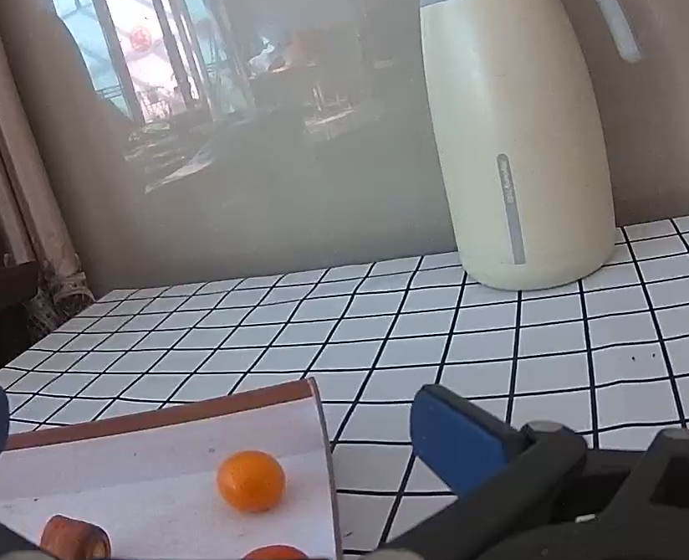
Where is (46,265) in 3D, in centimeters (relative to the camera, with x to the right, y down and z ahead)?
(-36.8, -1.5, 71.5)

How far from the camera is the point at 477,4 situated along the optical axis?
0.39m

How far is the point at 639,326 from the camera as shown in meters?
0.37

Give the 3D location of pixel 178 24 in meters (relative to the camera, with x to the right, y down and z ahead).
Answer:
(-0.166, -0.267, 0.597)

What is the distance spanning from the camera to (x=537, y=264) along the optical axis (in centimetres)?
43.9

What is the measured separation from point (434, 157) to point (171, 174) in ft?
0.96

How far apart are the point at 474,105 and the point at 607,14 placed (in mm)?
121

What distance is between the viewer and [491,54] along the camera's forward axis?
1.315ft

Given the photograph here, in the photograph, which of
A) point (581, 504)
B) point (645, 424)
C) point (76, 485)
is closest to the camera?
point (581, 504)

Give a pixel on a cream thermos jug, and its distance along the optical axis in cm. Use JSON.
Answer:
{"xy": [510, 125], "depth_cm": 41.2}

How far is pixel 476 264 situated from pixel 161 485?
280mm

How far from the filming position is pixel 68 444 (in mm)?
319

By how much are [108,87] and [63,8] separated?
0.376 feet

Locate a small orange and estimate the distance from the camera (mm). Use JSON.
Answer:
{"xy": [249, 481], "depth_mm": 284}

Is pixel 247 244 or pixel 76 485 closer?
pixel 76 485

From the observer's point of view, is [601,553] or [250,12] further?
[250,12]

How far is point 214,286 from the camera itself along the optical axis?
0.64 meters

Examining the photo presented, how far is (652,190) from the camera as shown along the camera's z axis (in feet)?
1.72

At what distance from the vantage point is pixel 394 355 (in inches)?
16.61
